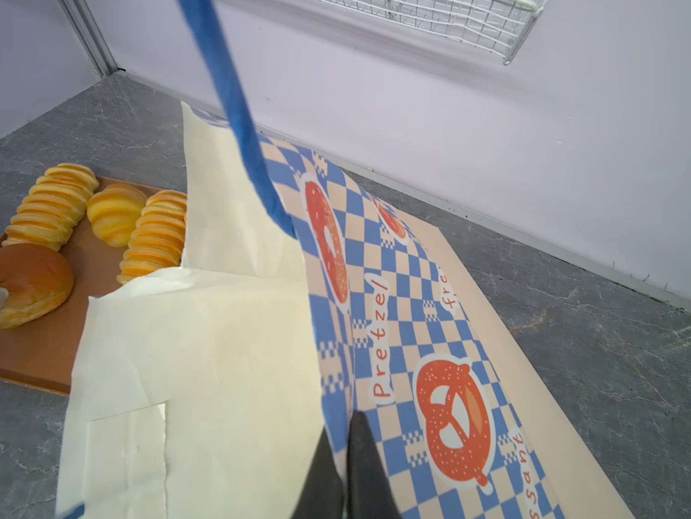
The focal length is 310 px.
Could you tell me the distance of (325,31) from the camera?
1.402 feet

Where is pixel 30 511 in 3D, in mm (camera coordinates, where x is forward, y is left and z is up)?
(281, 284, -212)

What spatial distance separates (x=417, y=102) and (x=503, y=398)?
0.385m

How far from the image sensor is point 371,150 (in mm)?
528

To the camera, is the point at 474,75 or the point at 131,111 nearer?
the point at 474,75

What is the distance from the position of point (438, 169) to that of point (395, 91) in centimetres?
13.3

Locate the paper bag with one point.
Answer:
(209,371)

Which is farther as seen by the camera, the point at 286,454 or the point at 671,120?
the point at 671,120

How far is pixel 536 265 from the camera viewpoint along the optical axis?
46.0 cm

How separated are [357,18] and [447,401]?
1.438 ft

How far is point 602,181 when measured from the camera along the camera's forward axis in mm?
411

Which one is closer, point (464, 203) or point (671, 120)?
point (671, 120)

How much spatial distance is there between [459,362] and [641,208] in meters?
0.423

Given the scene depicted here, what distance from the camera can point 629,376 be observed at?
0.389m

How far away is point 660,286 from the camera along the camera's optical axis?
0.480 meters

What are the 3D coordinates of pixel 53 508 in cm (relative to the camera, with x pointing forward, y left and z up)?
(28.3, 26.5, -21.1)

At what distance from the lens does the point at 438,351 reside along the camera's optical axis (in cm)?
17.2

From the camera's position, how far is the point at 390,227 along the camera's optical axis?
0.188 meters

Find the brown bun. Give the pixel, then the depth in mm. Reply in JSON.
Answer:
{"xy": [27, 275], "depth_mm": 343}
